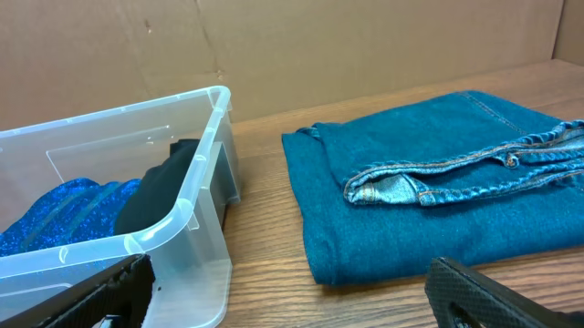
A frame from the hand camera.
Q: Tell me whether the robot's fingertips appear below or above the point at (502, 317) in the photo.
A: Above.
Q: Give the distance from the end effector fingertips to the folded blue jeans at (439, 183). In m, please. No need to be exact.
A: Approximately 0.24 metres.
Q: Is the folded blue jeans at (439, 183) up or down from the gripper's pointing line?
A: Down.
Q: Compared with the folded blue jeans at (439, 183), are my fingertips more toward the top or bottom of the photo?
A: Bottom.
